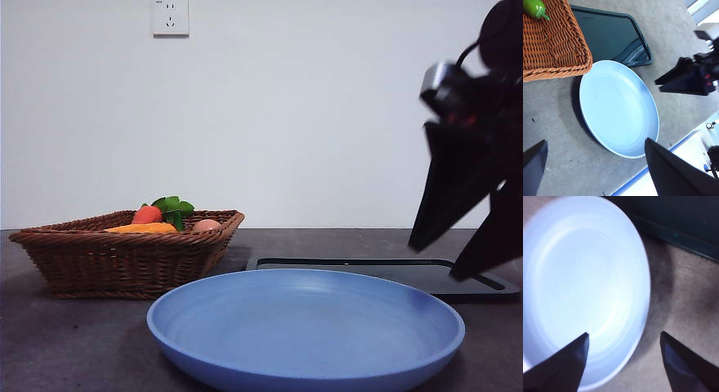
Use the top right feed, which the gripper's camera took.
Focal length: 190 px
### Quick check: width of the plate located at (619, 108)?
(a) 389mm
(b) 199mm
(b)

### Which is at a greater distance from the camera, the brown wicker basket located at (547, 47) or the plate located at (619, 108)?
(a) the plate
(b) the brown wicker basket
(a)

